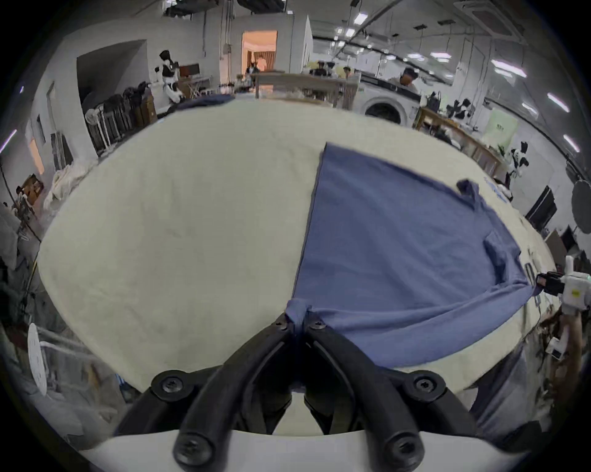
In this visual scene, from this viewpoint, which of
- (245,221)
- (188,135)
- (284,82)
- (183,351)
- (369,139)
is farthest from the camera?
(284,82)

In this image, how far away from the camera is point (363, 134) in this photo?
0.495 metres

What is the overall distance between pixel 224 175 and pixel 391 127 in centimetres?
85.0

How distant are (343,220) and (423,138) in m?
0.942

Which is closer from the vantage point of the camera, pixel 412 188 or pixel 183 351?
pixel 183 351

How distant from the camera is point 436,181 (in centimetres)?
32.5

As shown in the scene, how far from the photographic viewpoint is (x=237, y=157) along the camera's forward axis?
304 millimetres

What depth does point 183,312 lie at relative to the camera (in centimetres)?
13.9

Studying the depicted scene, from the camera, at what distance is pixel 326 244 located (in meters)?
0.207

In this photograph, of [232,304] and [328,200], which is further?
[328,200]

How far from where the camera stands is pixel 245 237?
19.9cm

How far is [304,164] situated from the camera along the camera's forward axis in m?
0.311

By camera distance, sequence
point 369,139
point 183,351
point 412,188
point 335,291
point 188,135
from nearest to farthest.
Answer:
point 183,351, point 335,291, point 412,188, point 188,135, point 369,139

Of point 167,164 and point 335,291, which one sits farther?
point 167,164

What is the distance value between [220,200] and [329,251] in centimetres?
16.3

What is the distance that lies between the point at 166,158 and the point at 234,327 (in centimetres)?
37.5

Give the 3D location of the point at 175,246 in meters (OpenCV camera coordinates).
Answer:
(-0.143, 0.012, 0.177)

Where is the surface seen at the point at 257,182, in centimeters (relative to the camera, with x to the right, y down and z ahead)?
(-5.9, -8.4, 26.2)

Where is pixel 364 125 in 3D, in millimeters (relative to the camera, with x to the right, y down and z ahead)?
(277, -448, 583)

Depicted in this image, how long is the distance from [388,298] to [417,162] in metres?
0.484

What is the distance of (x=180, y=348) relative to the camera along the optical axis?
119mm

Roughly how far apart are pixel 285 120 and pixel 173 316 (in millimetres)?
577

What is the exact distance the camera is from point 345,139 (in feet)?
1.423
